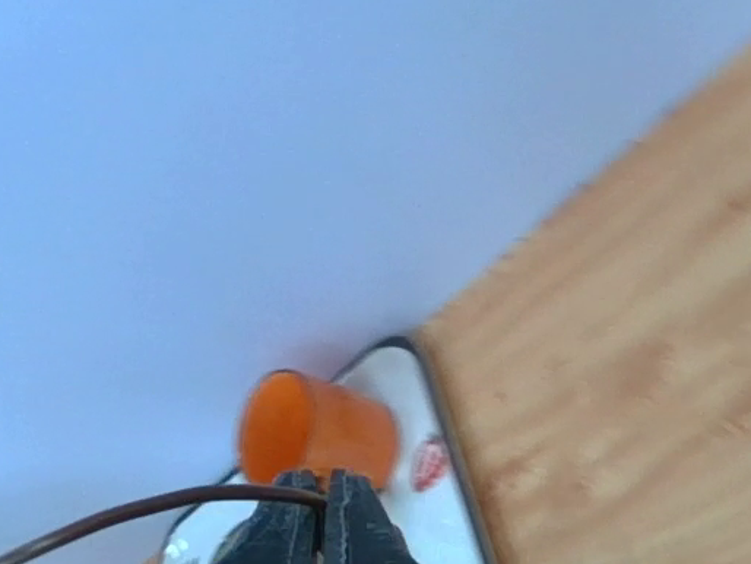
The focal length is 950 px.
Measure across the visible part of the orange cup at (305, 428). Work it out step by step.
Actual size ≈ 11.4 cm
Edges: (240, 425), (396, 433)
Apparent size = √((396 - 240)² + (433 - 425)²) = 156 px
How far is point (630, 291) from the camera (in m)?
0.568
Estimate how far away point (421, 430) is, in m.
0.663
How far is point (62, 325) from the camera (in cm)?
63.7
